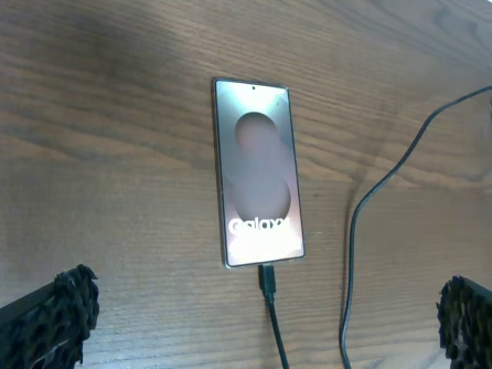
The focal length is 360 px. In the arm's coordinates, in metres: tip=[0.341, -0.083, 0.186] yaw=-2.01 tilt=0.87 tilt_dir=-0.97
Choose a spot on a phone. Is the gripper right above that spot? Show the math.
Phone: at (257, 168)
Spot straight below the gripper: (128, 277)
Offset right in the image ≈ 0.100 m
Offset up in the image ≈ 0.095 m
Image right, in the arm's axes = (cos(yaw), sin(yaw)) = (cos(-2.01), sin(-2.01)) = (-0.425, -0.905)
Image up, in the arm's axes = (-sin(yaw), cos(yaw)) = (0.905, -0.425)
Move = offset right × image right + offset up × image up = 0.100 × (-0.425, -0.905) + 0.095 × (0.905, -0.425) = (0.043, -0.131) m
Goal = tip + move = (0.341, -0.083) + (0.043, -0.131) = (0.384, -0.214) m
Distance to move = √(0.043² + (-0.131)²) = 0.138 m
Lined up (within 0.02 m)? 0.138 ≥ 0.02, so no
